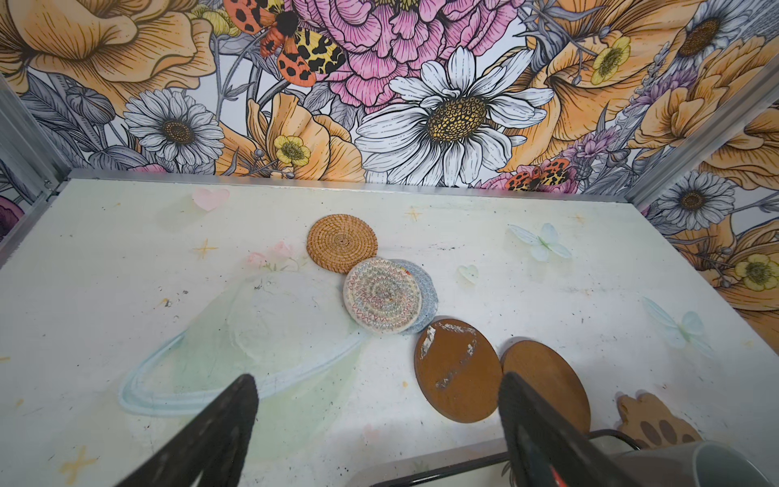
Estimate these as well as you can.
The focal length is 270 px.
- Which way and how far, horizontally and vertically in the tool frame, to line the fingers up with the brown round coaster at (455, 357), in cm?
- 9.7 cm to the right and 19.1 cm down
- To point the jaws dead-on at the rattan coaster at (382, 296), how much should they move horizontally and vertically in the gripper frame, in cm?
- 0.8 cm to the right and 14.6 cm down
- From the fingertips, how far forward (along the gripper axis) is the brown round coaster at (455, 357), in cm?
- 17.6 cm
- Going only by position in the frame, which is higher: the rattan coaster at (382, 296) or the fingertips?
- the rattan coaster at (382, 296)
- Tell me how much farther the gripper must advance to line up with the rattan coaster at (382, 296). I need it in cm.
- 23.2 cm
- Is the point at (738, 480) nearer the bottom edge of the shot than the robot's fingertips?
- yes
